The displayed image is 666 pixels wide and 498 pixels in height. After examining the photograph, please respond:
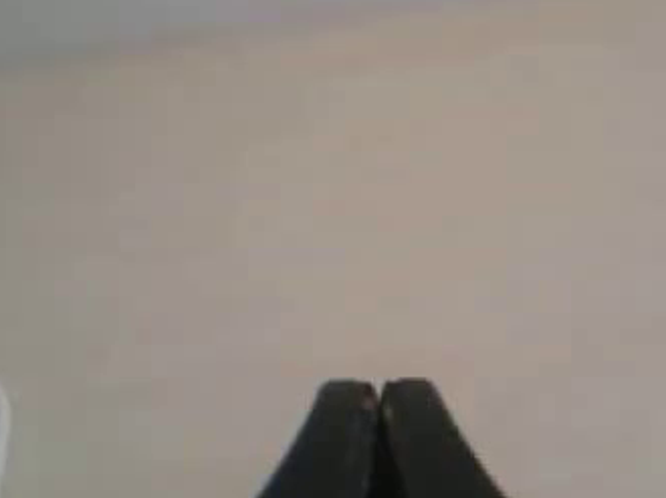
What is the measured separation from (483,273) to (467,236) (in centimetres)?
2.2

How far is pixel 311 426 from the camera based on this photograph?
0.340 ft

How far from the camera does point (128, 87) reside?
0.569 m

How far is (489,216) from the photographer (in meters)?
0.460

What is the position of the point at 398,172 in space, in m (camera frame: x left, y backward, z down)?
(-0.032, -0.488, -0.038)

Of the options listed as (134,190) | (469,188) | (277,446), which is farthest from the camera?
(134,190)

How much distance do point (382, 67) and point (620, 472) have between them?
256 mm

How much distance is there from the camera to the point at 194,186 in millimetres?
511

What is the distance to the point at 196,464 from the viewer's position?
0.415m

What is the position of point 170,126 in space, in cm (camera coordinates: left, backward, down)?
(8.8, -54.2, -6.7)

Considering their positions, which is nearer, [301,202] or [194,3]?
[301,202]

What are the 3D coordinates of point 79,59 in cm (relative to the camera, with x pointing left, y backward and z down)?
(14.6, -57.6, -11.0)

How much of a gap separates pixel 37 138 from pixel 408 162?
0.701 feet

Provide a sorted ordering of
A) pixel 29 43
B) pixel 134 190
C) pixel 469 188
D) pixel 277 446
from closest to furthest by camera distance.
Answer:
pixel 277 446 < pixel 469 188 < pixel 134 190 < pixel 29 43

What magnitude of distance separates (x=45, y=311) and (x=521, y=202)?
230mm

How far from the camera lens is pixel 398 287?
1.464ft

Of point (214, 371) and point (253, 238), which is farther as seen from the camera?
point (253, 238)

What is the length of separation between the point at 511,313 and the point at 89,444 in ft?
0.611

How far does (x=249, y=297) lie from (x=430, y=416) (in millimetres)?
357

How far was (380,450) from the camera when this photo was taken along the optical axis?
10.0 cm

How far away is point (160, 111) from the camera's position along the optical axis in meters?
0.552

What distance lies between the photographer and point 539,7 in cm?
53.7

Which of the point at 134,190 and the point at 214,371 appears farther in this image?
the point at 134,190
